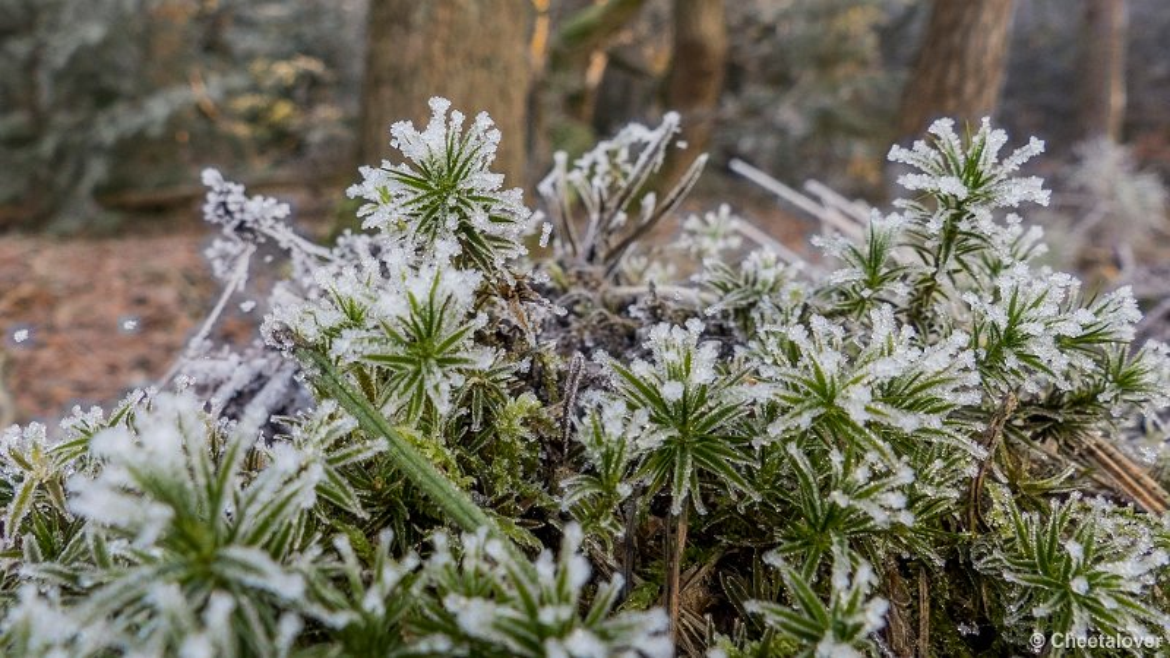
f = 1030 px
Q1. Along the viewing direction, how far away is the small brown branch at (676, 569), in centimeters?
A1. roughly 11.8cm

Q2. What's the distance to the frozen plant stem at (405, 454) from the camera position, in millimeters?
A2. roughly 111mm

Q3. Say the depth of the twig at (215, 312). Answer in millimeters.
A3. roughly 156mm

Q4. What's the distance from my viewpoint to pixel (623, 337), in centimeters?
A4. roughly 16.3cm

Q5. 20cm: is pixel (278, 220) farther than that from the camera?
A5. no

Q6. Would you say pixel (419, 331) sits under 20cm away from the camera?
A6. yes

